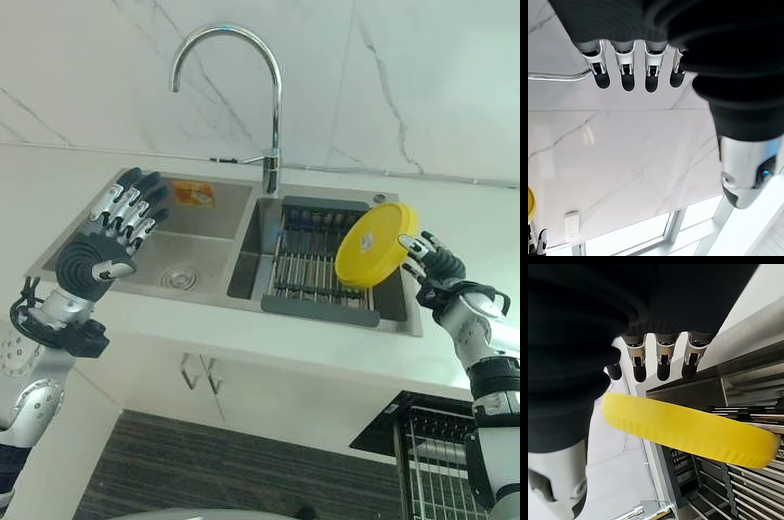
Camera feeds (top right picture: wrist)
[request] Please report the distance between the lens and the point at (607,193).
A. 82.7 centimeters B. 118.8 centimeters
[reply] A.
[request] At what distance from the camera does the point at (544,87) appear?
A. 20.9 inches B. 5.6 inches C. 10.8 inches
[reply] A.
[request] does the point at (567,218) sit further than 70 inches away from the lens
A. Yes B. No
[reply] B.
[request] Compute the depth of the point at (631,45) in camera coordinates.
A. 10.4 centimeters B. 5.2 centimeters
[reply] A.
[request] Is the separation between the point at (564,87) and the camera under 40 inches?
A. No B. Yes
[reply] B.
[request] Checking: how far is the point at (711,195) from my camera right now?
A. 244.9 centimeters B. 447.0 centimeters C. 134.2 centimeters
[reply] C.
